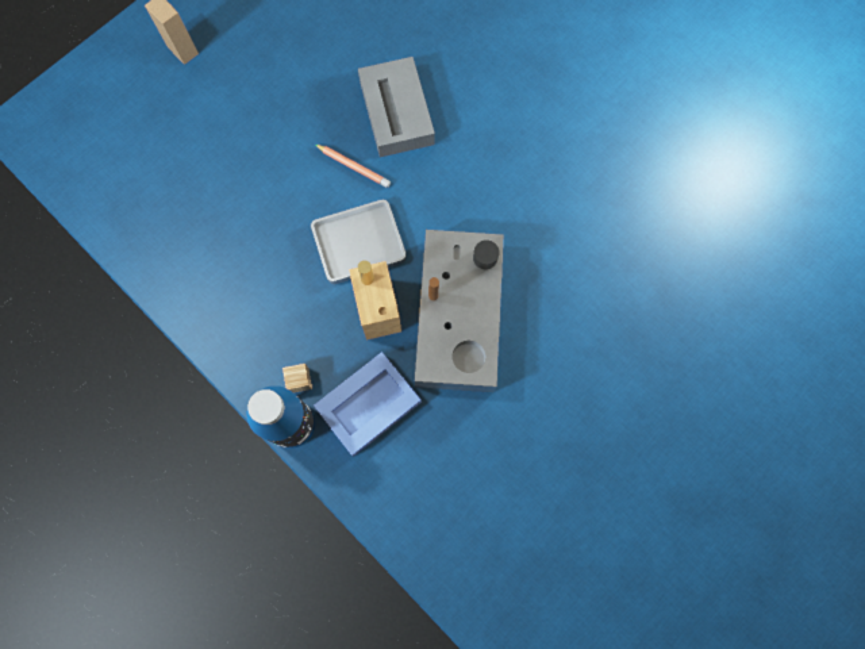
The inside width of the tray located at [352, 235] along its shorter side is 0.07 m.
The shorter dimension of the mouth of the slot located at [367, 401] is 0.03 m.
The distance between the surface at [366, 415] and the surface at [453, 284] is 0.17 m.
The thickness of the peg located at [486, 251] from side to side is 0.03 m.
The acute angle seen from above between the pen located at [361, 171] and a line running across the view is 30°.
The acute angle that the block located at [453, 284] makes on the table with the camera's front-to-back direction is 2°.
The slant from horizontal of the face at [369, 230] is 0°.
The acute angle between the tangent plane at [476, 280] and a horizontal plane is 0°.
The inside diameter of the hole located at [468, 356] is 0.04 m.
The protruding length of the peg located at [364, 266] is 0.04 m.
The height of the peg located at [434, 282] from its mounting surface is 0.05 m.
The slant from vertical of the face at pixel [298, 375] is 89°.
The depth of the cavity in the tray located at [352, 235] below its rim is 0.01 m.
